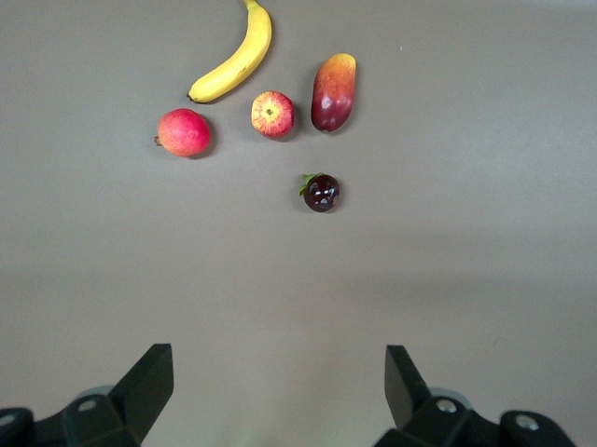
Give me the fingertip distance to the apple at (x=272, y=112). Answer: 44.8 cm
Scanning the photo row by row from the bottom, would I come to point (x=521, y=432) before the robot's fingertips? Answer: yes
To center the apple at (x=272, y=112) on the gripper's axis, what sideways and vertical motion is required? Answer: left by 3.4 cm / up by 20.2 cm
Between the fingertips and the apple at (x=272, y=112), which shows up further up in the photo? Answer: the apple at (x=272, y=112)
